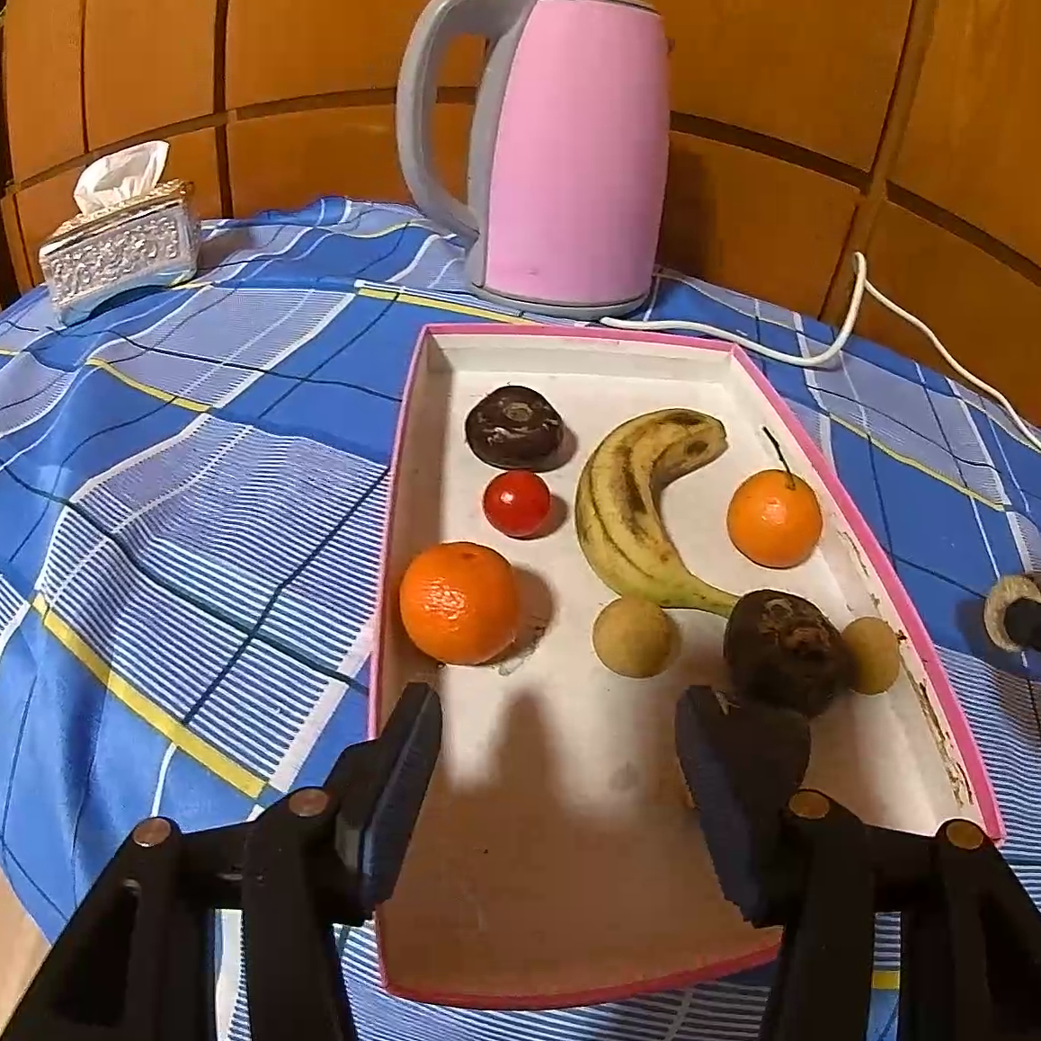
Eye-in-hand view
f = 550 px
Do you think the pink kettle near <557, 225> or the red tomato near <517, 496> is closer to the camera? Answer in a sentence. That would be the red tomato.
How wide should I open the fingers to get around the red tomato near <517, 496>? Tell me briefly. Best guess: 1.0 in.
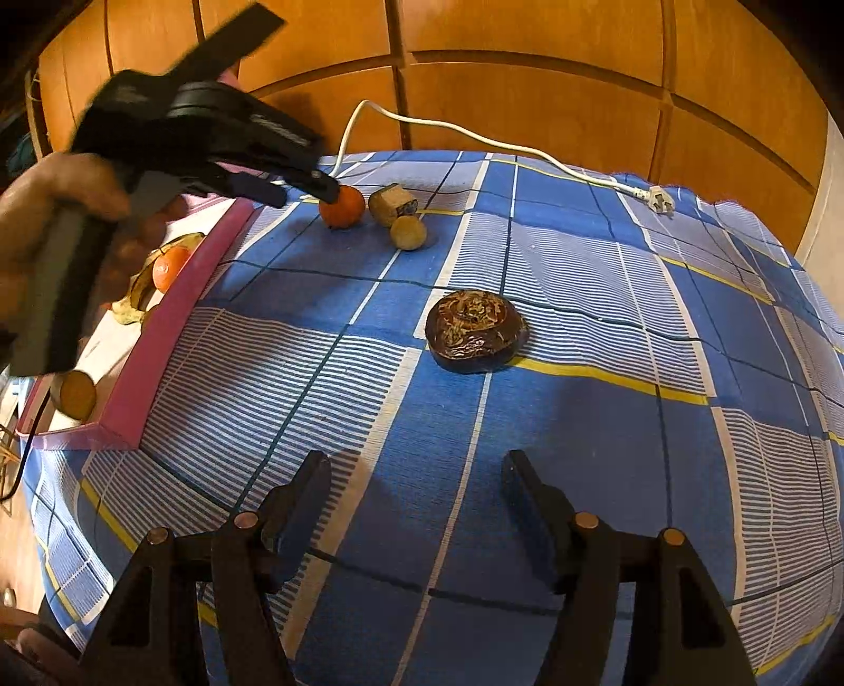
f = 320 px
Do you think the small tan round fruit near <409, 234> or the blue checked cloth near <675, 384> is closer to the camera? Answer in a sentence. That would be the blue checked cloth.
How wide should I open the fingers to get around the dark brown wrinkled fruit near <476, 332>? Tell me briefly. Best guess: 1.8 in.
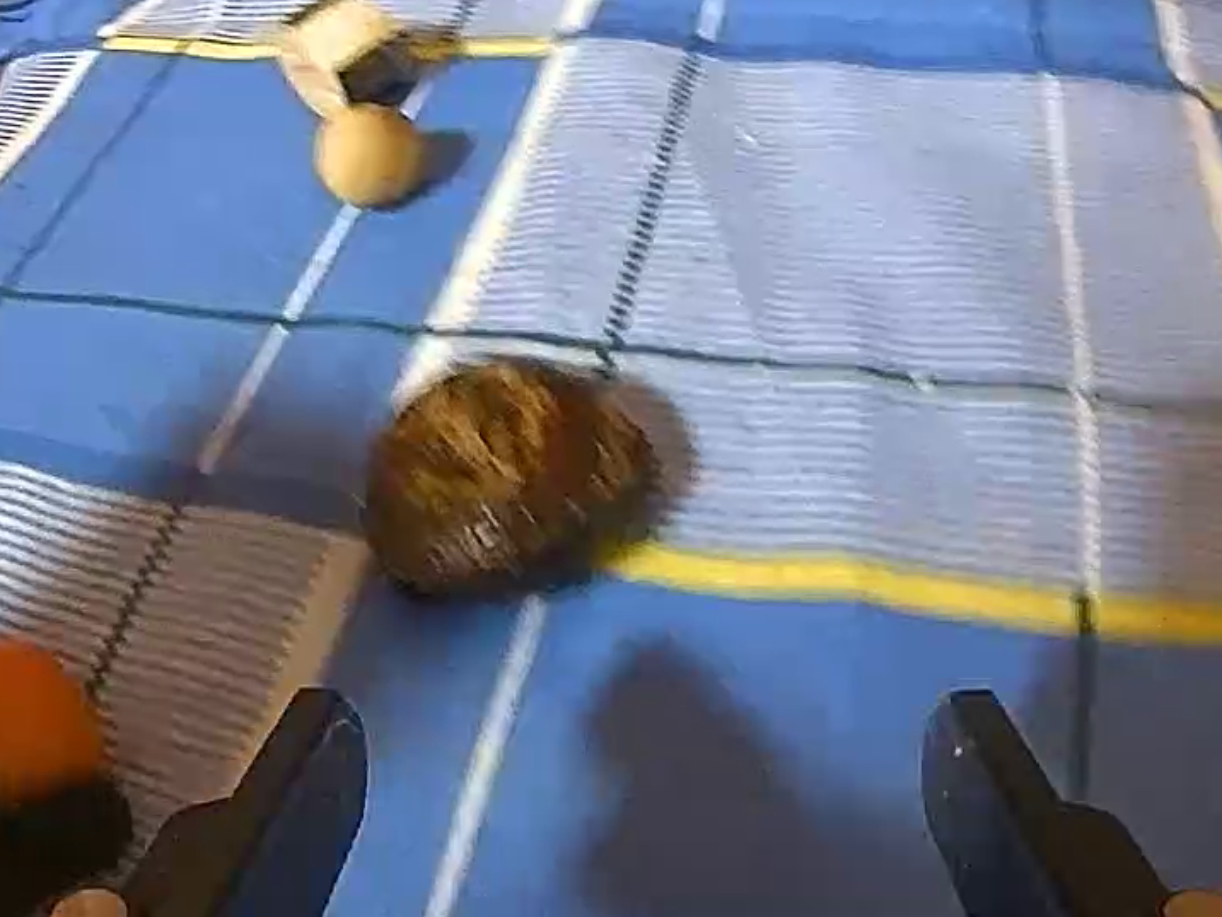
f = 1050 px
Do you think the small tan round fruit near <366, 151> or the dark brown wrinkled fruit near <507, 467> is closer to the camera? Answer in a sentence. That would be the dark brown wrinkled fruit.
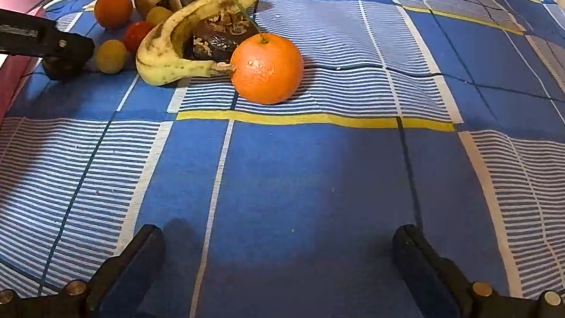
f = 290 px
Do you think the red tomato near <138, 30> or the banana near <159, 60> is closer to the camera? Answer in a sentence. That would be the banana.
